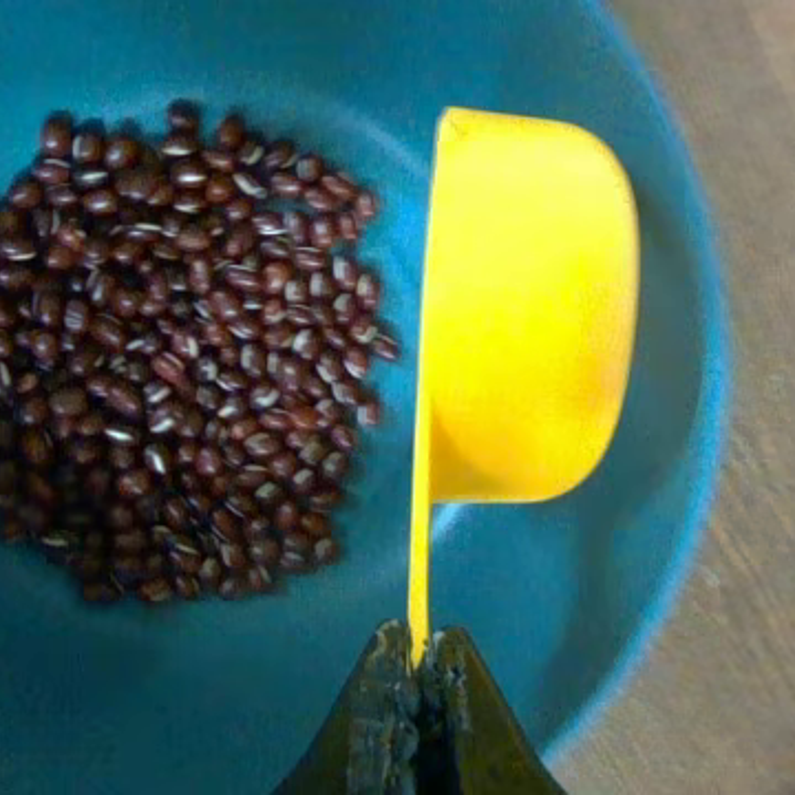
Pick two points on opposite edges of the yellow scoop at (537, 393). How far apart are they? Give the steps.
True size: about 3.2 cm
Endpoints: (419, 386), (621, 399)
Size in the image = sqrt((621 - 419)^2 + (399 - 386)^2) = 202 px
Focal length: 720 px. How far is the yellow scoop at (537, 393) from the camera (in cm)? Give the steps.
Depth = focal length * true size / size in the image = 720 * 3.2 / 202 = 11.4 cm
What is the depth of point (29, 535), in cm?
15.6
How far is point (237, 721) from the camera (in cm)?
14.6
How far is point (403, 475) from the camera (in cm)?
17.8
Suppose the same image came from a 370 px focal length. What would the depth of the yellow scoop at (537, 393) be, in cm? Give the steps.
Depth = focal length * true size / size in the image = 370 * 3.2 / 202 = 5.9 cm
